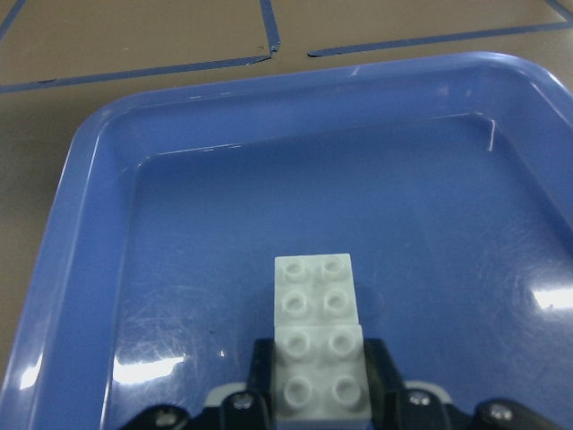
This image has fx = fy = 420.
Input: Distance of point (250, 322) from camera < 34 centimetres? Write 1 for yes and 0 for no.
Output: 1
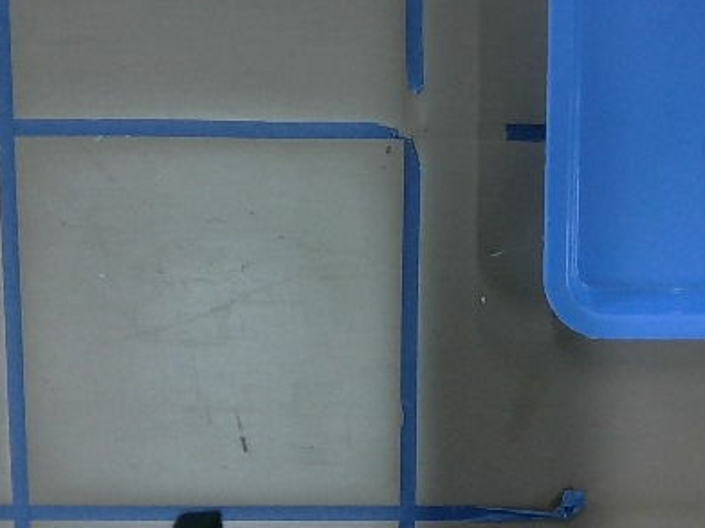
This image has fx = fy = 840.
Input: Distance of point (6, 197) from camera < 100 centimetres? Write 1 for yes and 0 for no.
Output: 1
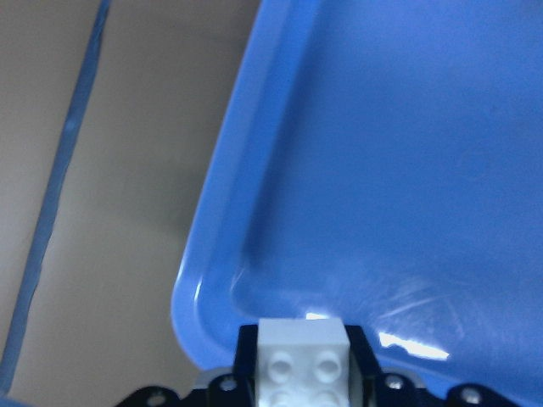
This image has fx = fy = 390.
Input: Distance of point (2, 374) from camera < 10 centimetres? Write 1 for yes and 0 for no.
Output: 0
